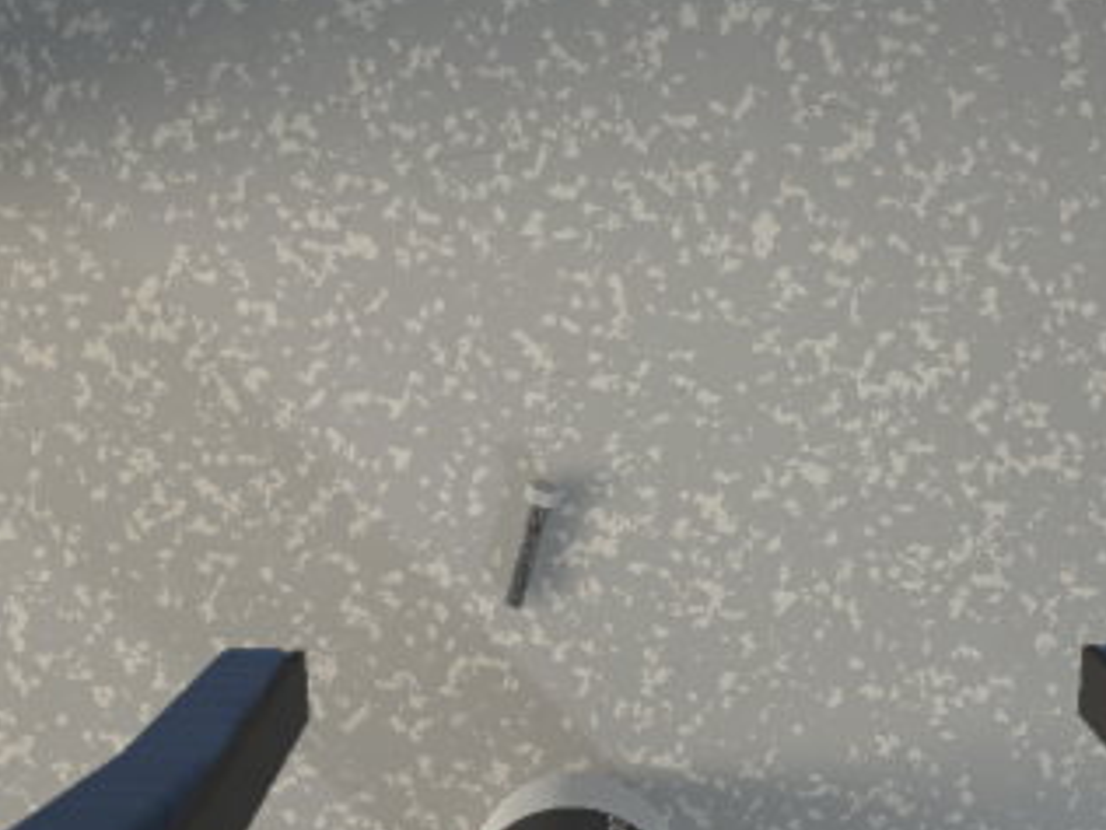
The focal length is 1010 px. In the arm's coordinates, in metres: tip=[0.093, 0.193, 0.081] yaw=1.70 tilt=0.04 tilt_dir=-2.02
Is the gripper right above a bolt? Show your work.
Bolt: at (530, 537)
Going straight down, the gripper lands at: (673, 437)
Offset right in the image ≈ -0.035 m
Offset up in the image ≈ -0.024 m
Image right, in the arm's axes = (cos(yaw), sin(yaw)) = (cos(1.70), sin(1.70)) = (-0.129, 0.992)
Image up, in the arm's axes = (-sin(yaw), cos(yaw)) = (-0.992, -0.129)
Move = offset right × image right + offset up × image up = -0.035 × (-0.129, 0.992) + (-0.024) × (-0.992, -0.129) = (0.028, -0.032) m
New position = tip + move = (0.093, 0.193) + (0.028, -0.032) = (0.121, 0.161) m
Length of the move = √(0.028² + (-0.032)²) = 0.043 m
Lined up (within 0.02 m)? 0.043 ≥ 0.02, so no
